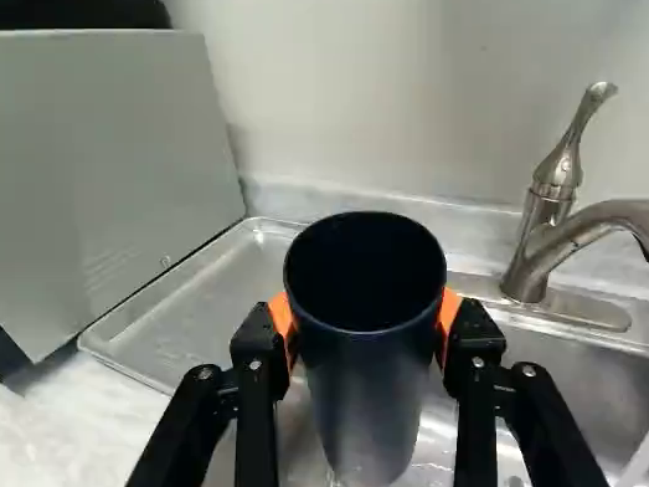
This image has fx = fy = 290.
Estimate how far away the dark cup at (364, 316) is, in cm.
17.8
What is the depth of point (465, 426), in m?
0.099
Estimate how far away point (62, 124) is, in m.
0.278
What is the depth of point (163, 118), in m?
0.374
